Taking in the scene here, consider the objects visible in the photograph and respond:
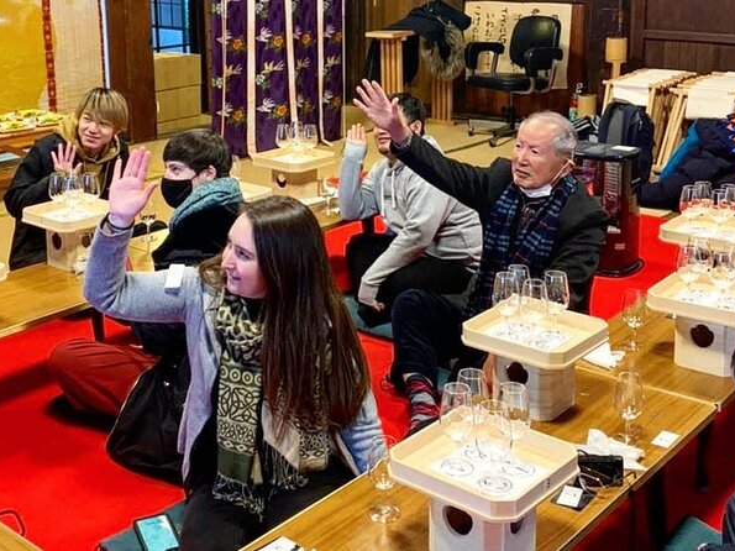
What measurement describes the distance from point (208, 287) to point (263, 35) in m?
5.88

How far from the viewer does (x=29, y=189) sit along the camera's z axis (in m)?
4.39

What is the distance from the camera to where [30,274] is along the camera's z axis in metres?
4.03

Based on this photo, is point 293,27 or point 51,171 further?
point 293,27

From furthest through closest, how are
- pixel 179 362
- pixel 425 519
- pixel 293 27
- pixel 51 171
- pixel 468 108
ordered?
pixel 468 108, pixel 293 27, pixel 51 171, pixel 179 362, pixel 425 519

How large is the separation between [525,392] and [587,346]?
2.16 feet

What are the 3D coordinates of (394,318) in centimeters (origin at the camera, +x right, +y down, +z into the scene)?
(9, 15, 379)

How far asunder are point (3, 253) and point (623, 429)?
4118mm

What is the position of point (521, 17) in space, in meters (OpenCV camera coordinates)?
(1.30, -2.17, 9.26)

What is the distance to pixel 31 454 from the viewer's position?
3.60 metres

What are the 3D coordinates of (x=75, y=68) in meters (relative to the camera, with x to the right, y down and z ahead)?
(-2.12, -1.50, 7.94)

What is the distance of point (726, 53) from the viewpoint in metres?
8.47

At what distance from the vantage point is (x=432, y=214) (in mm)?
4309

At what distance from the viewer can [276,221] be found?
2.39m

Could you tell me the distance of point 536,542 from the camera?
2.19m

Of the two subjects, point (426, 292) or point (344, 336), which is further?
point (426, 292)

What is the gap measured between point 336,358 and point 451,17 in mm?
7123

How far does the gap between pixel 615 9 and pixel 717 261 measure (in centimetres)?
610

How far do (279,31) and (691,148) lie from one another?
3.28m

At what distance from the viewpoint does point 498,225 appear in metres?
3.58

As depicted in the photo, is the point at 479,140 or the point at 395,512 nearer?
the point at 395,512

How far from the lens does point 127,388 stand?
3652 millimetres

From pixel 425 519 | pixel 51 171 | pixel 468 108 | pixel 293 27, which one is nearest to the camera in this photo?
pixel 425 519
